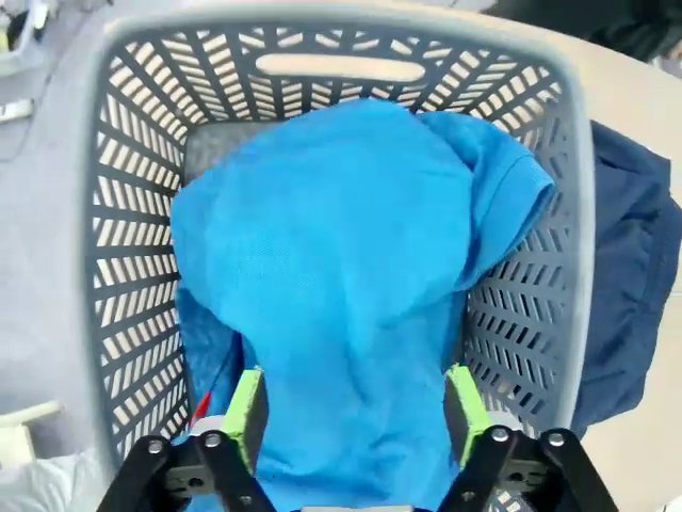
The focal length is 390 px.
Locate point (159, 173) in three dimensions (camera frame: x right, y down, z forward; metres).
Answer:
(-0.106, -0.049, 0.206)

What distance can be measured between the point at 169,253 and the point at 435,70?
0.189m

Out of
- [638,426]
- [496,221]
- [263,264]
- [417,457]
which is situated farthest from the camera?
[638,426]

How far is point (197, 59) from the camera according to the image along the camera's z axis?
0.521 ft

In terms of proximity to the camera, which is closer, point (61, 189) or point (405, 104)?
point (405, 104)

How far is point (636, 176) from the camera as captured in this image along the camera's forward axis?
245mm

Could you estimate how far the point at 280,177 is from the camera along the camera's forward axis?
175 mm

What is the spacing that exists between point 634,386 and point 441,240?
0.266 metres

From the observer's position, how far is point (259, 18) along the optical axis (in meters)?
0.133

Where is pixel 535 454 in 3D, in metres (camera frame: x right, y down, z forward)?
(0.052, 0.052, 0.084)

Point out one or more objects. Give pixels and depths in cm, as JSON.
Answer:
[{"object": "blue shirt", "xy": [341, 288], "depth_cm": 17.7}, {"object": "basket", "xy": [341, 67], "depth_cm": 17.6}]

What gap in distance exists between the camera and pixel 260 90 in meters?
0.201

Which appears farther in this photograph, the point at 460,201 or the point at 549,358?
the point at 460,201

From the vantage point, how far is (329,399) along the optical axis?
0.615 feet

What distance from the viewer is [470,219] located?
203mm

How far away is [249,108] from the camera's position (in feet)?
0.733

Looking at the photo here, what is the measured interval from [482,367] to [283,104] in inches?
8.35

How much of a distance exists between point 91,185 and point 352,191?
0.381ft
